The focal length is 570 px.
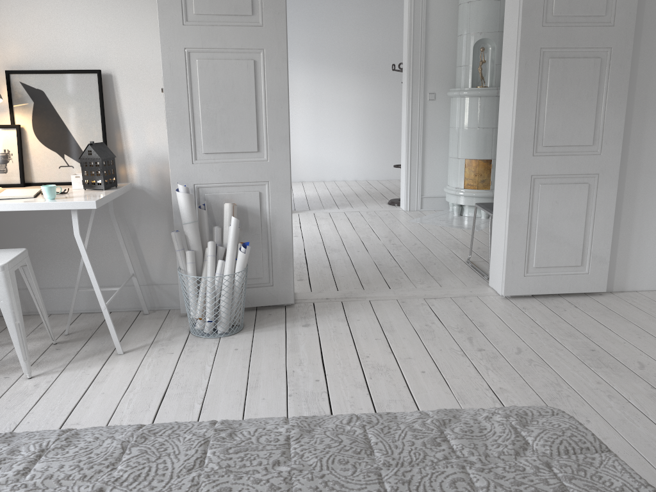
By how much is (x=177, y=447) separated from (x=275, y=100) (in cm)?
244

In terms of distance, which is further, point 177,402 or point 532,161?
point 532,161

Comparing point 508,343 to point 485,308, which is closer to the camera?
point 508,343

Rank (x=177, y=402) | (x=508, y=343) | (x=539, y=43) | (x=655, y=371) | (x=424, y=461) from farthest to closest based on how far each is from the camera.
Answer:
(x=539, y=43) → (x=508, y=343) → (x=655, y=371) → (x=177, y=402) → (x=424, y=461)

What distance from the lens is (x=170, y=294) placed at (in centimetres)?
343

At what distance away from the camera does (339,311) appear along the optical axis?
3378 mm

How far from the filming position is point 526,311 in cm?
334

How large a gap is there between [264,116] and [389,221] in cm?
299

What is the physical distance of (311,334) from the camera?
3.04 meters

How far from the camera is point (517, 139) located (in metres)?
3.31

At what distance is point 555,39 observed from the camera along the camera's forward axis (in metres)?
3.19

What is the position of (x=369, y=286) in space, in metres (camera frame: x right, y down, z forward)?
(0.28, 0.29, 3.83)

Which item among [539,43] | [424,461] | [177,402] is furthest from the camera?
[539,43]

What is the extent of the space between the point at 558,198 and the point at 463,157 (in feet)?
8.58

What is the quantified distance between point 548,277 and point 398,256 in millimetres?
1312

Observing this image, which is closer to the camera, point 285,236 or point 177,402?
point 177,402

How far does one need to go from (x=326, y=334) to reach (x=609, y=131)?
2046 mm

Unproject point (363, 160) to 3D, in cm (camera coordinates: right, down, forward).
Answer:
(57, -135, 916)

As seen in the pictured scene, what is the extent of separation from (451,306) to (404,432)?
2.45 meters

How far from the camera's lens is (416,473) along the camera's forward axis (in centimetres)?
93

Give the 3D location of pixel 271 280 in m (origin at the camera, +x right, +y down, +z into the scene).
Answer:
(-0.34, 0.22, 3.38)

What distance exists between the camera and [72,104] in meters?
3.08

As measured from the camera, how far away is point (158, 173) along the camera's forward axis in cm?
326
